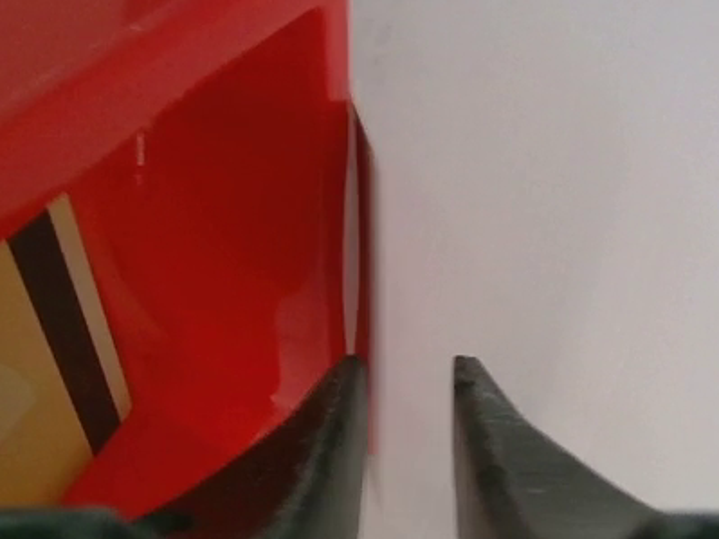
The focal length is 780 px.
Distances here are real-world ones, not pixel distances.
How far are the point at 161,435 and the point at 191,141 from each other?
0.11m

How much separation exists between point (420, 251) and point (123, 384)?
0.09 meters

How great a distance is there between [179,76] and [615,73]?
0.472 ft

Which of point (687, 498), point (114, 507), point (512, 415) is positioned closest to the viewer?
point (512, 415)

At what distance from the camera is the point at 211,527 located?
72 mm

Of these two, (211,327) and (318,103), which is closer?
(318,103)

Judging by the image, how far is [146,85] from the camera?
0.09 m

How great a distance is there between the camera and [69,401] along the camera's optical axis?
0.20m

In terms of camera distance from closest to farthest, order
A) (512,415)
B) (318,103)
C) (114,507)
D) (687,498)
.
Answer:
(512,415), (318,103), (687,498), (114,507)

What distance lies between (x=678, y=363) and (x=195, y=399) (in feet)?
0.43

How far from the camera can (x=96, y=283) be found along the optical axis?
7.87 inches

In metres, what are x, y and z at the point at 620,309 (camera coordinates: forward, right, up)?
(0.197, 0.068, -0.010)

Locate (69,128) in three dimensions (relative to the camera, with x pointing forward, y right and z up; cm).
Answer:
(7.9, -2.9, 1.4)

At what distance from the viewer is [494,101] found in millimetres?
212

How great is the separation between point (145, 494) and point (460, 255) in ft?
0.36

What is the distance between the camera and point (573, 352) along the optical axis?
0.659 ft

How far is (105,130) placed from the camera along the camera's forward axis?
84 millimetres

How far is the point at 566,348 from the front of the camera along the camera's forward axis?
20.1 cm

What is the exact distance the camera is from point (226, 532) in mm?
69

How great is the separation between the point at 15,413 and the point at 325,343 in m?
0.08

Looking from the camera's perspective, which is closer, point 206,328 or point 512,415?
point 512,415

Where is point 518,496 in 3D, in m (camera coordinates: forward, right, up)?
(0.081, 0.017, -0.024)

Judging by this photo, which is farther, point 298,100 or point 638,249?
point 638,249
